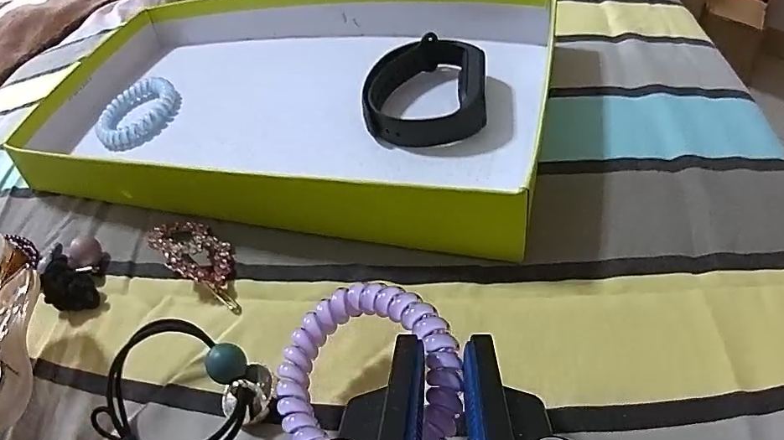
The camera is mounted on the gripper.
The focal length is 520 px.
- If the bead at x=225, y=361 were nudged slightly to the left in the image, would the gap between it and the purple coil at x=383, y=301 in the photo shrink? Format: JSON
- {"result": "no"}
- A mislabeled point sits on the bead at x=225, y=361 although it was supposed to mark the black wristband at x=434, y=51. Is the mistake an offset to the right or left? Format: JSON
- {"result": "left"}
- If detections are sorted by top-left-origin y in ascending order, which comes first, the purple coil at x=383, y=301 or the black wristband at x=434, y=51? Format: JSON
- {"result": "the black wristband"}
